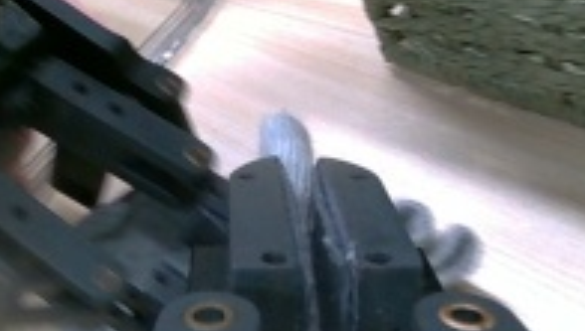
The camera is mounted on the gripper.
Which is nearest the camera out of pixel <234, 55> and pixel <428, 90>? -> Pixel <428, 90>
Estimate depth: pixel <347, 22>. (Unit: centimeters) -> Roughly 23.7 centimetres
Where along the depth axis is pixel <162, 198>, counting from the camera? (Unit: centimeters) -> Roughly 16.7 centimetres
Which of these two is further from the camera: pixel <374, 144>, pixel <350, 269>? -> Pixel <374, 144>
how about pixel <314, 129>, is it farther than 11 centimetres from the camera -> Yes
